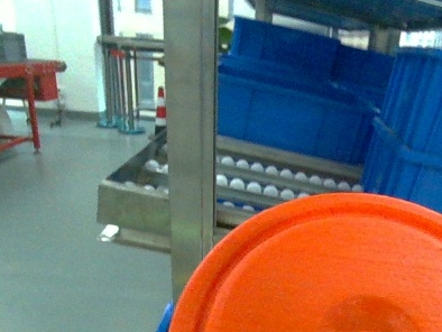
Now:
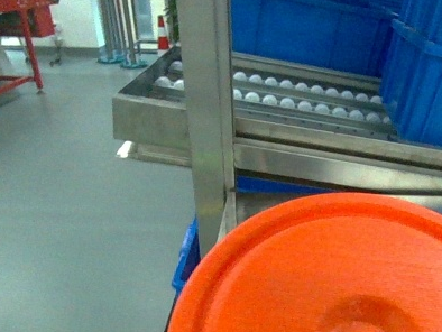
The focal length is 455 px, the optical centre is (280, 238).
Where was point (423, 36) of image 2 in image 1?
[399, 139]
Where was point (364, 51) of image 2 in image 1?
[347, 141]
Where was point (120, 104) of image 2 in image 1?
[106, 191]
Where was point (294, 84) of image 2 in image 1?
[279, 171]
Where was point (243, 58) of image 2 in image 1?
[232, 143]
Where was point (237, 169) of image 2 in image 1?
hidden
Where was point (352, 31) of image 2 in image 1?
[337, 124]
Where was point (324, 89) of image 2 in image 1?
[308, 176]
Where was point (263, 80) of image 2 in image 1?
[249, 165]
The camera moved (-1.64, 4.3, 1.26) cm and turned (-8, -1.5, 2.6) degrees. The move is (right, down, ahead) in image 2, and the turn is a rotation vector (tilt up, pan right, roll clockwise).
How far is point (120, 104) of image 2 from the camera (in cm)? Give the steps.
In image 1: (106, 191)
Lens distortion: small
Without the rotation = (106, 191) rotated by (8, 1.5, -2.6) degrees = (112, 134)
Disparity in y = 134 - 104 = 30 px
Pixels from centre = 134 - 238 = -104 px
Depth = (focal length · move down - pixels from centre · move ahead) / disparity = (455 · 4.3 - (-104) · 1.26) / 30 = (1956.5 - (-131.04)) / 30 = 2087.54 / 30 = 69.6 cm
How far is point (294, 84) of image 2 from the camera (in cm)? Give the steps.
In image 1: (279, 171)
Lens distortion: small
Without the rotation = (279, 171) rotated by (8, 1.5, -2.6) degrees = (286, 104)
Disparity in y = 104 - 84 = 20 px
Pixels from centre = 104 - 238 = -134 px
Depth = (focal length · move down - pixels from centre · move ahead) / disparity = (455 · 4.3 - (-134) · 1.26) / 20 = (1956.5 - (-168.84)) / 20 = 2125.34 / 20 = 106.3 cm
